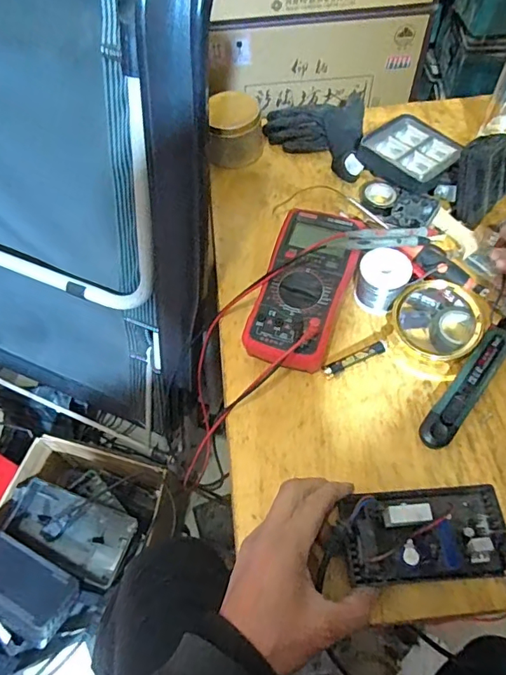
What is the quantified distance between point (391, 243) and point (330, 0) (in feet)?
1.434

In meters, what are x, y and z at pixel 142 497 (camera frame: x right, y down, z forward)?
(-0.206, 0.299, 0.898)

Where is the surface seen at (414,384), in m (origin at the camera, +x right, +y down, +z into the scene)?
(0.165, 0.048, 0.492)

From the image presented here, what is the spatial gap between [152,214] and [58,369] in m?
0.442

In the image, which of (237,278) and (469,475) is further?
(237,278)

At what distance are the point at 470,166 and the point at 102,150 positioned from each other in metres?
0.404

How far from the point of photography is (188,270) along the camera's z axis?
1.662ft

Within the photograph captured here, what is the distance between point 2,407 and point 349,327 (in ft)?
3.013

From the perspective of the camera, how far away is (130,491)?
2.938 ft

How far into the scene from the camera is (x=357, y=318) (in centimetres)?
53.6

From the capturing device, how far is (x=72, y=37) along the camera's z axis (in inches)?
18.37

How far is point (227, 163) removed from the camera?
0.663 meters

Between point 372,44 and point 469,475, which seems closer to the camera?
point 469,475

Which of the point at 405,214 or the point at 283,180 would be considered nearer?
the point at 405,214

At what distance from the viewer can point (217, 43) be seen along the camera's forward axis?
754 mm

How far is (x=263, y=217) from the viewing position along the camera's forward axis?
624mm

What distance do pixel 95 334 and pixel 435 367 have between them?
1.560ft

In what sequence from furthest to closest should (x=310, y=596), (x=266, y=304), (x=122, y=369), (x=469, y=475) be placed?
(x=122, y=369), (x=266, y=304), (x=469, y=475), (x=310, y=596)

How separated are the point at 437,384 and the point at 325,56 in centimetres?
58.2

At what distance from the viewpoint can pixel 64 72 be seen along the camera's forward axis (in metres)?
0.491

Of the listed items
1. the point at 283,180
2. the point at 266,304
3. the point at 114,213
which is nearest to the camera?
the point at 266,304

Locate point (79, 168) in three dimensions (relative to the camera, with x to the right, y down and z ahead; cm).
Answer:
(-20.0, -19.5, 55.4)

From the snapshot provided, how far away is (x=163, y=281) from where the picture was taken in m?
0.541
